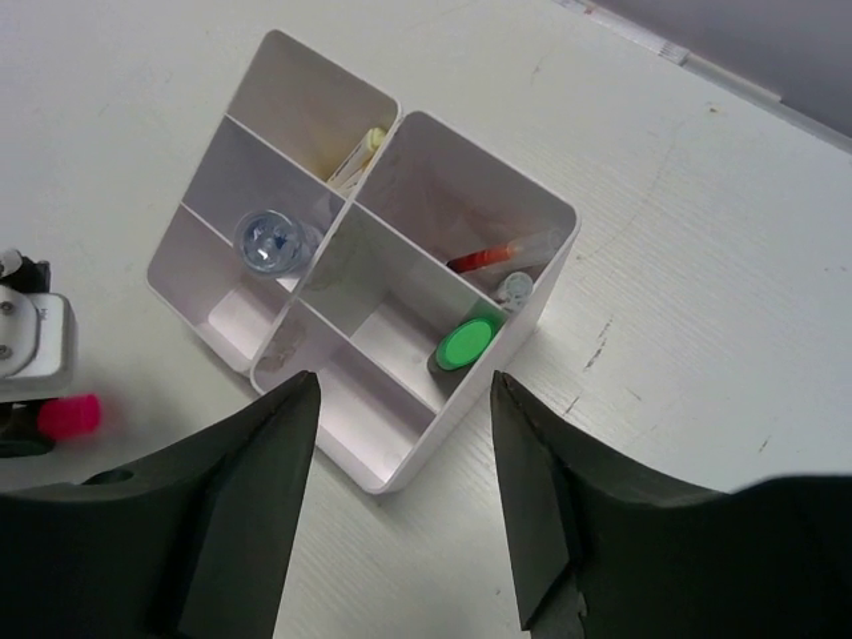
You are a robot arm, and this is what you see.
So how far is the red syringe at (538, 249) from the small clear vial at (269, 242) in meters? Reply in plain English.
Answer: Approximately 0.121 metres.
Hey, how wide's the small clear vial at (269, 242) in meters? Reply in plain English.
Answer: Roughly 0.034 metres.
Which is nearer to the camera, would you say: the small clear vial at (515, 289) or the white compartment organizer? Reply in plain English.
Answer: The nearer one is the small clear vial.
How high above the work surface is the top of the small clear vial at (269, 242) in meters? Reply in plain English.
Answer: It reaches 0.126 metres.
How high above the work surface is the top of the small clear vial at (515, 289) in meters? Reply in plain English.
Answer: It reaches 0.136 metres.
